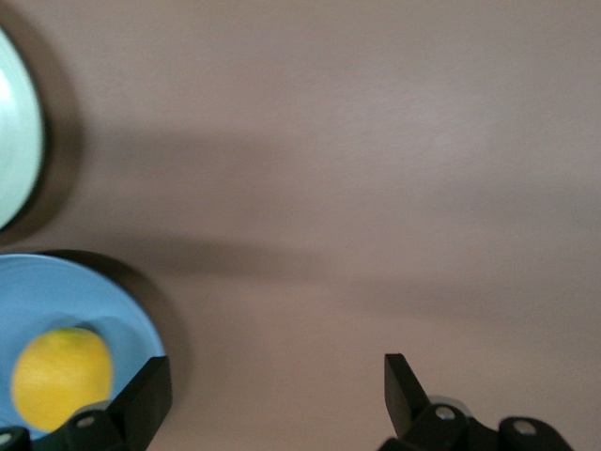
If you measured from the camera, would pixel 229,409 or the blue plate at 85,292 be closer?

the blue plate at 85,292

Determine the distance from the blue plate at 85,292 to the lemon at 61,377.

Around 6.5 centimetres.

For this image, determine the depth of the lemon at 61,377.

I'd estimate 26.8 centimetres.

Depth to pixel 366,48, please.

Approximately 27.0 centimetres.

